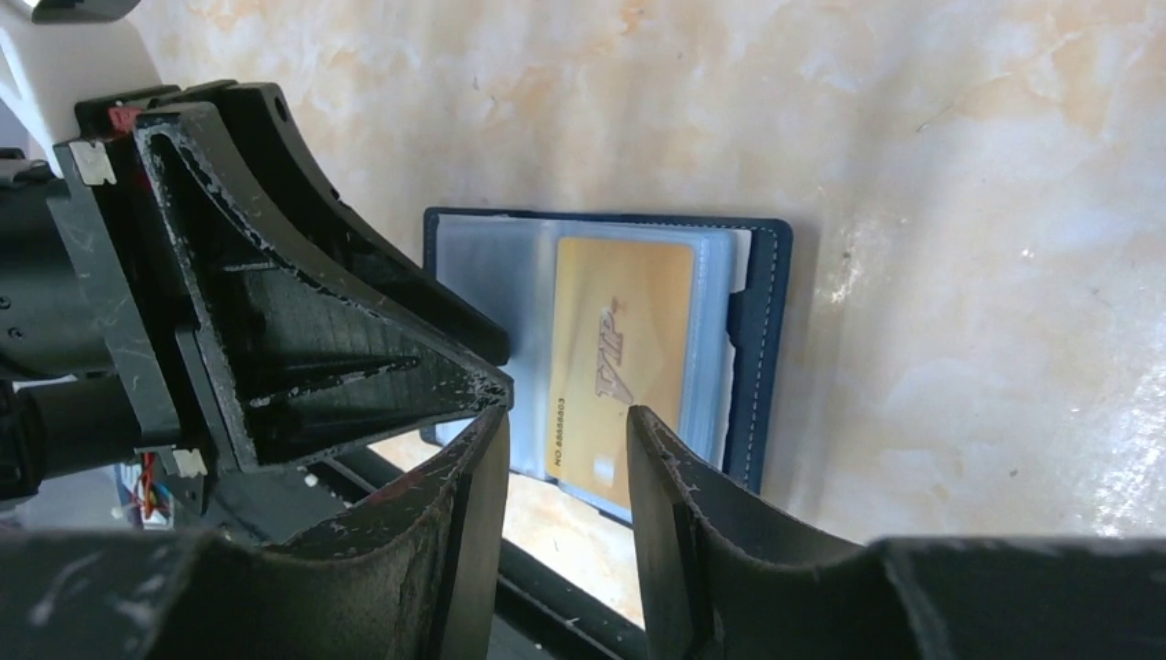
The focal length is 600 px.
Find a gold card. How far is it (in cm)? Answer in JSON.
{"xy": [620, 278], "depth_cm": 18.7}
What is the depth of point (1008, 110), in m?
0.144
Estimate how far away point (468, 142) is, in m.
0.239
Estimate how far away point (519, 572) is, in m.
0.256
